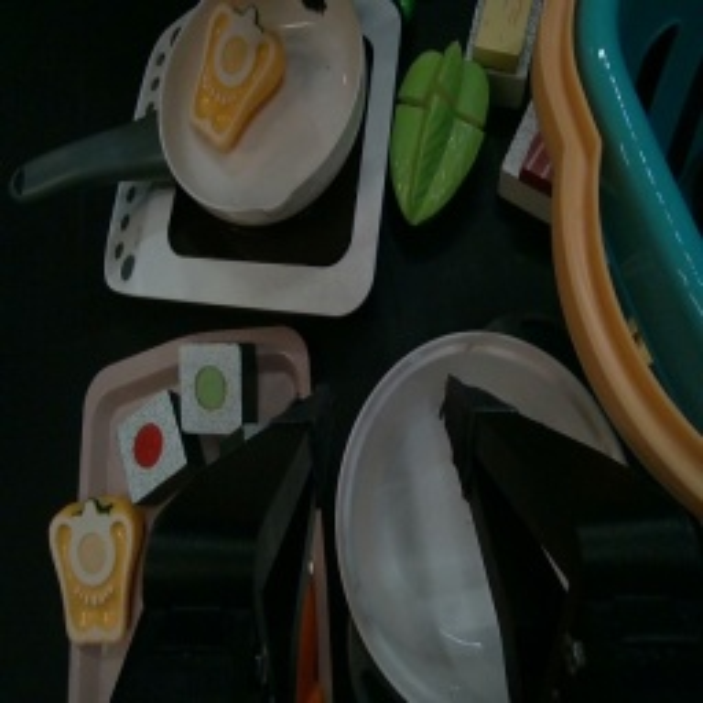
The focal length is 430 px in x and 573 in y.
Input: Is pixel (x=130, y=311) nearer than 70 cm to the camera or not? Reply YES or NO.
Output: YES.
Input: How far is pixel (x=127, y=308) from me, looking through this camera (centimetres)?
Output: 27.2 cm from the camera.
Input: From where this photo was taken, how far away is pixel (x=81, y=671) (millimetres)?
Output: Approximately 230 mm.
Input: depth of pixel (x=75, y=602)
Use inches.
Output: Approximately 8.9 in.
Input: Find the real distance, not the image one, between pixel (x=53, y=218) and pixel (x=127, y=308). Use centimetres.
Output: roughly 8.8 cm
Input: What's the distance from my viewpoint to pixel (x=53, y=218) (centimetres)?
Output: Maybe 29.9 cm.
